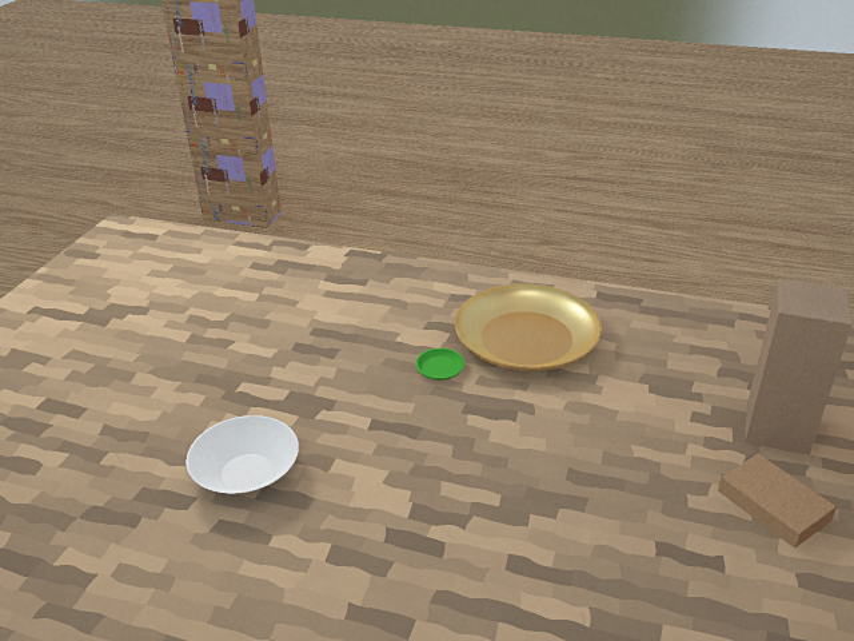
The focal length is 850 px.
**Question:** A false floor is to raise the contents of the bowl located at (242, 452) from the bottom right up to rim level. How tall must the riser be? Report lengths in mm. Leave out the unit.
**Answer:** 27

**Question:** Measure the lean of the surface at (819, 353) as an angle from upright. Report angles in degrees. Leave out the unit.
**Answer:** 0

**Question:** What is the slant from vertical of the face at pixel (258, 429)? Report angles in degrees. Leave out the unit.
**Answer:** 46

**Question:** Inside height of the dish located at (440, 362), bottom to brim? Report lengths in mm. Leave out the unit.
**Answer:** 7

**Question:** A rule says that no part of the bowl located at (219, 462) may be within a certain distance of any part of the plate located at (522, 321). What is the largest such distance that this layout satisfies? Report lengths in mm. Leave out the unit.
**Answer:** 238

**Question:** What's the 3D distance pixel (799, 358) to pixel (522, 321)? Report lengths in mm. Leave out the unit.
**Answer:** 356

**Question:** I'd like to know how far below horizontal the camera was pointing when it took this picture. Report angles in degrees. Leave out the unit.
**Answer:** 35

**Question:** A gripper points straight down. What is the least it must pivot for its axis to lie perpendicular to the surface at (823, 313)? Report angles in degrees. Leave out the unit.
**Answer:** 2

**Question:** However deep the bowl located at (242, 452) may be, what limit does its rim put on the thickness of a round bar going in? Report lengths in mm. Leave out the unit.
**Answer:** 108

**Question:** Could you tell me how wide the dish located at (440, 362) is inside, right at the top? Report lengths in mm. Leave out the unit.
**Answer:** 53

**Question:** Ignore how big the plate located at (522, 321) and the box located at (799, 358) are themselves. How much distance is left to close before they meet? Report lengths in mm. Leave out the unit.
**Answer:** 177

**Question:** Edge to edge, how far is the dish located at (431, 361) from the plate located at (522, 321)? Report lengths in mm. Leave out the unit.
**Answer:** 11

